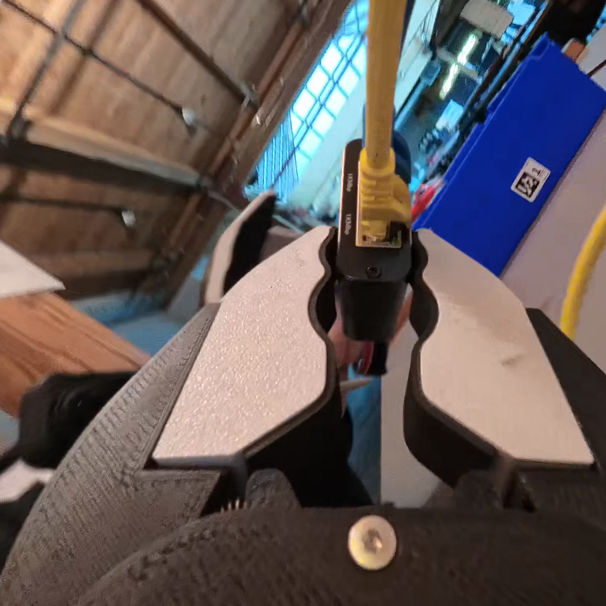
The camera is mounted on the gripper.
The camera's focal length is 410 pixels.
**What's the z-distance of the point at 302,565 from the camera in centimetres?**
About 5.3cm

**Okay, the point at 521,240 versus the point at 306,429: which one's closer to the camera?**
The point at 306,429

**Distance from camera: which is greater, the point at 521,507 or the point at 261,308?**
The point at 261,308

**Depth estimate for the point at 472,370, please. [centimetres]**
About 7.5cm

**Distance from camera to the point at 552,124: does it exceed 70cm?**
No

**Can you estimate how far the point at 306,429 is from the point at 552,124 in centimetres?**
About 47.2cm

